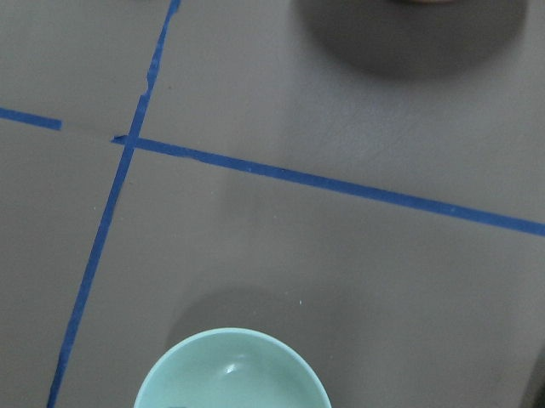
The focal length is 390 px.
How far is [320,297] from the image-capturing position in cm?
31.9

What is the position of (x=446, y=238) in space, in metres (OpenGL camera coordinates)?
(0.139, -0.029, -0.317)

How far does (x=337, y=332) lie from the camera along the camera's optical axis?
31.4cm

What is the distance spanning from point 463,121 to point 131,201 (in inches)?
11.54

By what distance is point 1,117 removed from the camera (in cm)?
37.5

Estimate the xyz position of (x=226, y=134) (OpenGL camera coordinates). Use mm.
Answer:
(-42, 60, -349)

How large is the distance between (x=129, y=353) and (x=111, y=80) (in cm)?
24.6

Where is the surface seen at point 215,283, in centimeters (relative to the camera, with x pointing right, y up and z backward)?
(-4.8, -6.8, -32.9)

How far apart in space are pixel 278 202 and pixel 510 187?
0.617ft

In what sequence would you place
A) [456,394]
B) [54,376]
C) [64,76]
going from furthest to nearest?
[64,76] > [54,376] > [456,394]

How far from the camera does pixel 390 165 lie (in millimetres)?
330

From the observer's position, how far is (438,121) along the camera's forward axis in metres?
0.332

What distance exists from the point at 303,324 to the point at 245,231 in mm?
89

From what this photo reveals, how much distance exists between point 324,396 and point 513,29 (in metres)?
0.339

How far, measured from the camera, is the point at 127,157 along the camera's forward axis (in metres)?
0.355

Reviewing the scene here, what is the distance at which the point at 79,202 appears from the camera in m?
0.353

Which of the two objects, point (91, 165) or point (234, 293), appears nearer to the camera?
point (234, 293)

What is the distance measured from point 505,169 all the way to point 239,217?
22.2 cm

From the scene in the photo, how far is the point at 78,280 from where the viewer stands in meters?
0.342

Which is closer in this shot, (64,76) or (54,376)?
(54,376)

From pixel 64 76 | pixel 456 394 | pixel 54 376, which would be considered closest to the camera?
pixel 456 394

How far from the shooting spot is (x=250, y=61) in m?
0.358

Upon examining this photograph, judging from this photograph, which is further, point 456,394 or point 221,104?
point 221,104
